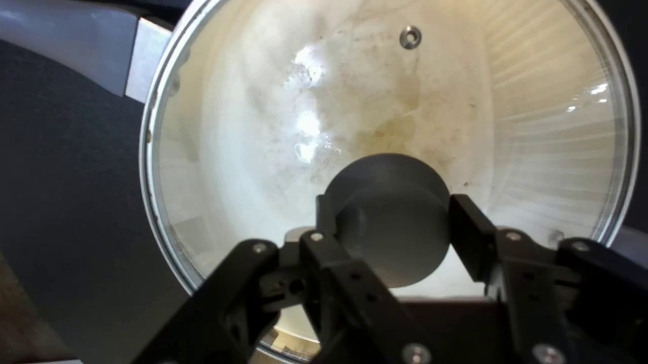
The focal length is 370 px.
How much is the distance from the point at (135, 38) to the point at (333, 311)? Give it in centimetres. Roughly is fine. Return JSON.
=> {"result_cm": 19}
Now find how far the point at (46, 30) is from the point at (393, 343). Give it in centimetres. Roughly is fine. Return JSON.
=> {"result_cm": 22}
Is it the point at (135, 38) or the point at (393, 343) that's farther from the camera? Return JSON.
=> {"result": "point at (135, 38)"}
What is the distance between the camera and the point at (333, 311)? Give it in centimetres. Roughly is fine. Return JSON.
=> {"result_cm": 10}
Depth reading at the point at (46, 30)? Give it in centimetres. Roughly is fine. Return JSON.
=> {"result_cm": 19}
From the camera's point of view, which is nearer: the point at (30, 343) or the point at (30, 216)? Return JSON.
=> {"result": "point at (30, 216)"}
